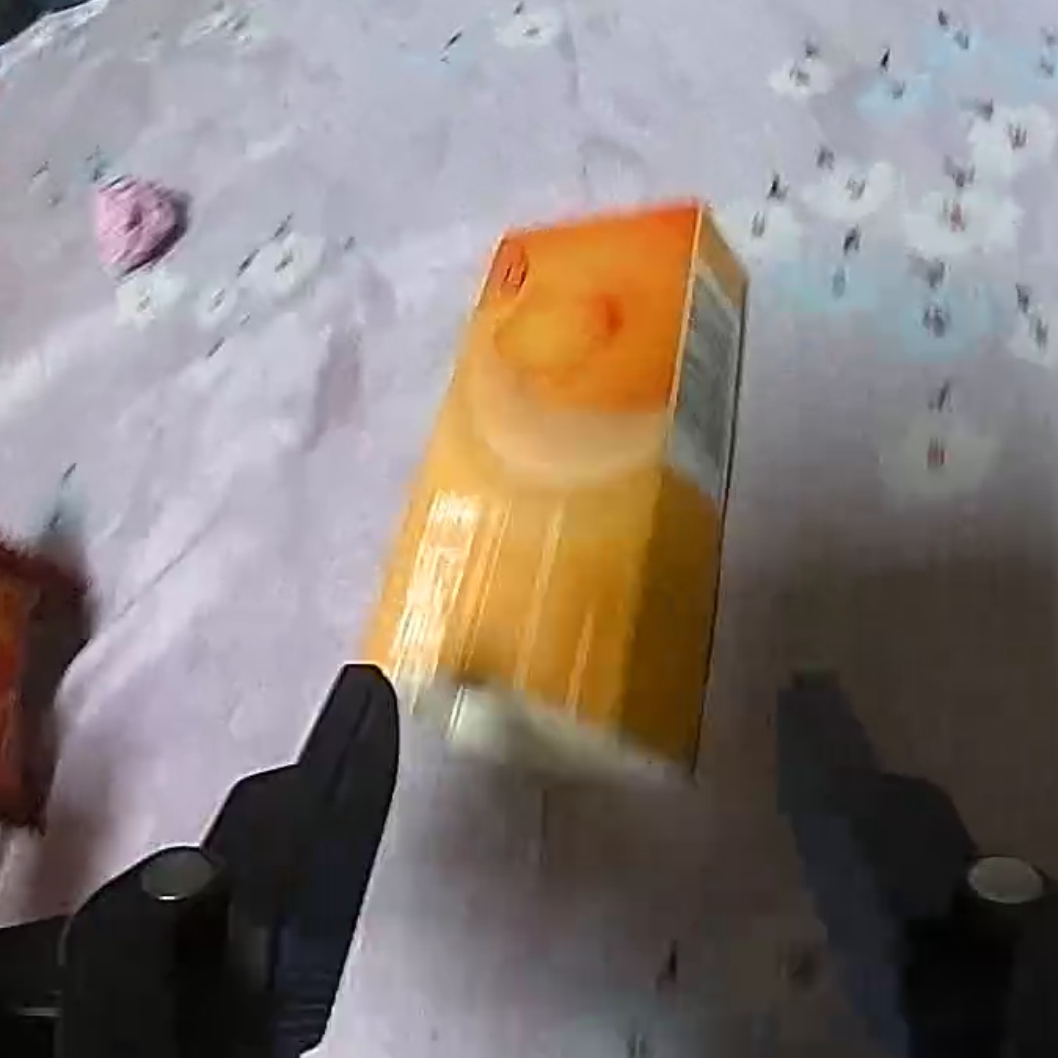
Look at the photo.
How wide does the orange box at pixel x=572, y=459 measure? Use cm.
5.4 cm
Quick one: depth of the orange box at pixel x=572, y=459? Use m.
0.161 m
